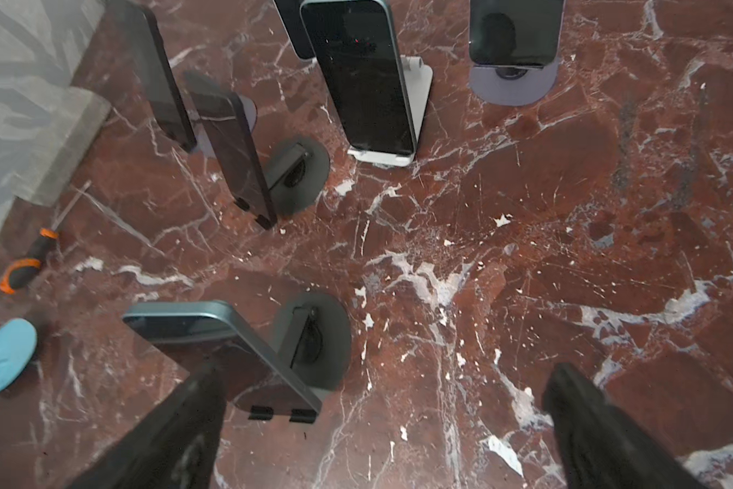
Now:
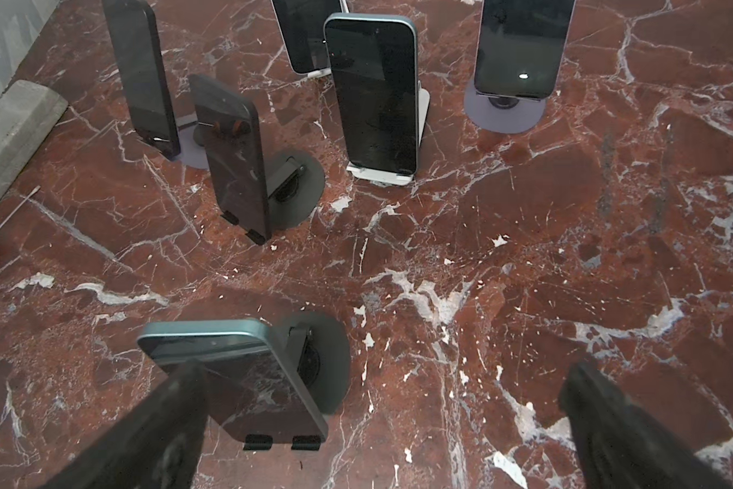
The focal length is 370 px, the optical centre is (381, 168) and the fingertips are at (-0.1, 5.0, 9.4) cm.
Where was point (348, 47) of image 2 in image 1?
[326, 31]
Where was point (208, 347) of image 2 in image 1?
[184, 328]
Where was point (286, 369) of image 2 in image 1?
[259, 351]
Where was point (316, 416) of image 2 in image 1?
[303, 392]
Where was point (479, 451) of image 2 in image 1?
[474, 433]
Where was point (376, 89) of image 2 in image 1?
[360, 70]
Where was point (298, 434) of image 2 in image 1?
[296, 407]
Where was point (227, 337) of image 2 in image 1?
[195, 318]
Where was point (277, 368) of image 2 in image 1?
[253, 349]
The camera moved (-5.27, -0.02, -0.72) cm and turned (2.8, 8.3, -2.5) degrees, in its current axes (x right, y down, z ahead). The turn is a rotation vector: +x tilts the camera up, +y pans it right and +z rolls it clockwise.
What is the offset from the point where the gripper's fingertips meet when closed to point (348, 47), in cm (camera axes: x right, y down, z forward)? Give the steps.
Same point in image 1: (326, 31)
Lens distortion: small
Without the rotation = (326, 31) rotated by (-2.8, -8.3, 2.5) degrees = (277, 44)
Disparity in x = 277 − 348 = -71 px
Pixels from centre = 277 − 381 = -104 px
Depth = (focal length × move right − pixels from centre × move ahead) / disparity = (370 × (-5.27) − (-104) × (-0.72)) / (-71) = (-1949.9 − 74.88) / (-71) = -2024.78 / (-71) = 28.5 cm
Right of the camera ≈ -2.5 cm
Down from the camera ≈ -8.7 cm
From the fingertips = (right, down, depth) − fingertips = (-2.5, -8.7, 28.5) − (-0.1, 5.0, 9.4) = (-2.4, -13.7, 19.1) cm
Would closing now pinch that exact spot? no
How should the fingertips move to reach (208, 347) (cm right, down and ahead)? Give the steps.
Same point in image 1: (184, 328)
Lens distortion: small
Without the rotation = (184, 328) rotated by (-2.8, -8.3, 2.5) degrees = (94, 356)
Disparity in x = 94 − 208 = -114 px
Pixels from centre = 94 − 381 = -287 px
Depth = (focal length × move right − pixels from centre × move ahead) / disparity = (370 × (-5.27) − (-287) × (-0.72)) / (-114) = (-1949.9 − 206.64) / (-114) = -2156.54 / (-114) = 18.9 cm
Right of the camera ≈ -8.8 cm
Down from the camera ≈ 8.6 cm
From the fingertips = (right, down, depth) − fingertips = (-8.8, 8.6, 18.9) − (-0.1, 5.0, 9.4) = (-8.7, 3.6, 9.5) cm
Would closing now pinch that exact spot? no
